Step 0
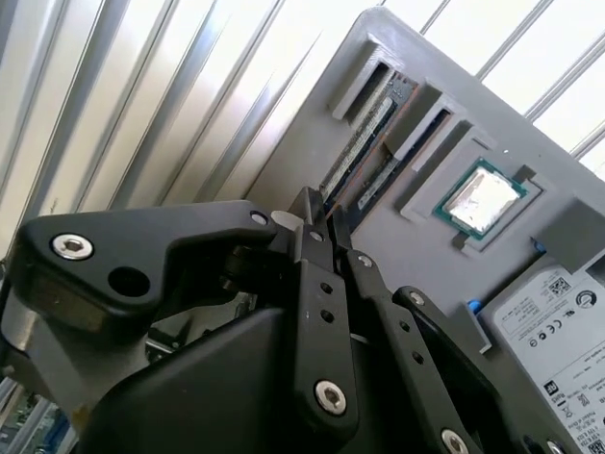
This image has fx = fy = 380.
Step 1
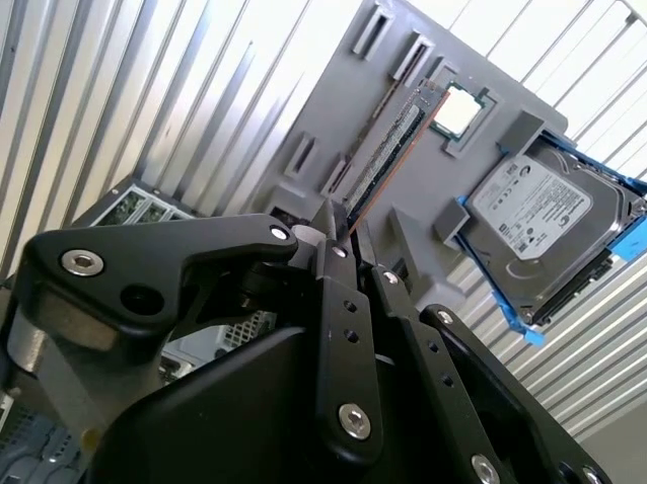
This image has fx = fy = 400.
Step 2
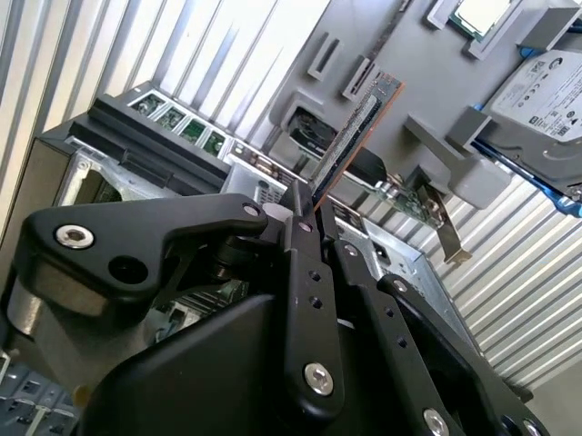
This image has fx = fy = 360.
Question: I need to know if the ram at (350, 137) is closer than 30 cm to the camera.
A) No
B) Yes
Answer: B

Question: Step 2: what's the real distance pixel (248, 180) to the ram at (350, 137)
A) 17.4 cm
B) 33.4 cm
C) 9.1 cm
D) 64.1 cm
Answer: A

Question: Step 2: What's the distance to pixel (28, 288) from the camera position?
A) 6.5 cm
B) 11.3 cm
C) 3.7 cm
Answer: A

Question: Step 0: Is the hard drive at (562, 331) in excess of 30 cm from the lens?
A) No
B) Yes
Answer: A

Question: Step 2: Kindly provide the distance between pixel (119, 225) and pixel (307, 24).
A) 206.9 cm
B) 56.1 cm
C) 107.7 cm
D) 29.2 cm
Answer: D

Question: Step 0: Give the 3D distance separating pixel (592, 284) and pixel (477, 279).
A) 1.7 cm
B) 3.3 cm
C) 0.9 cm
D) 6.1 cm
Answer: D

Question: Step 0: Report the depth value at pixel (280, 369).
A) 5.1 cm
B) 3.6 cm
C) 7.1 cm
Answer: C

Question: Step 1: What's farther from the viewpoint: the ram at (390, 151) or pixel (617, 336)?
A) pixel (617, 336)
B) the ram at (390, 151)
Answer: A

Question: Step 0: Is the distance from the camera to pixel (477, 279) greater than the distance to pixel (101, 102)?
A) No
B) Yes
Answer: B

